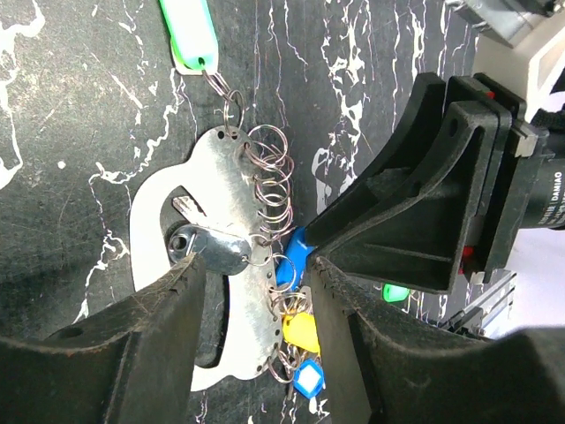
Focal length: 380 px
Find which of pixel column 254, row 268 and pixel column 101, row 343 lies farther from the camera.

pixel column 254, row 268

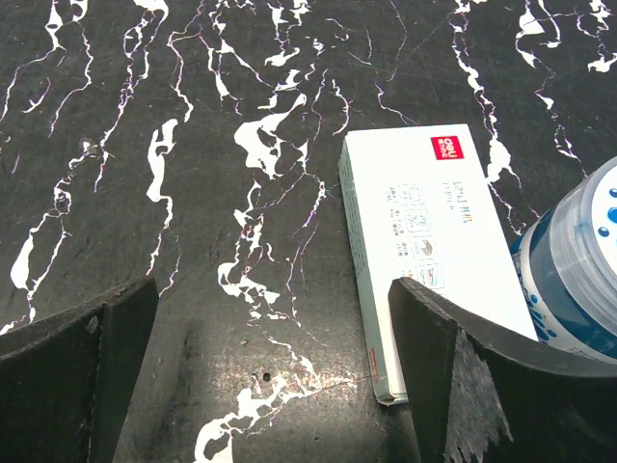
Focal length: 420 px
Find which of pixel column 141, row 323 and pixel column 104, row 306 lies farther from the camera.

pixel column 141, row 323

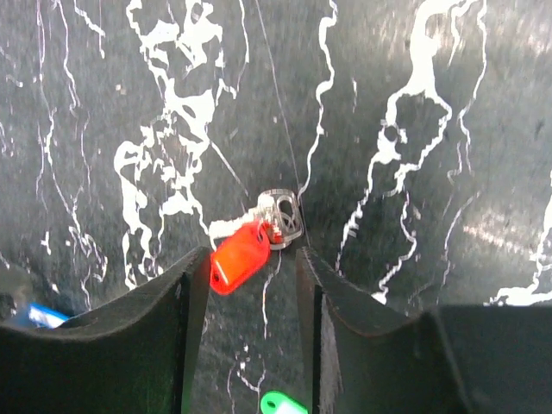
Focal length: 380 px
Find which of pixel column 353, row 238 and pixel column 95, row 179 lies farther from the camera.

pixel column 95, row 179

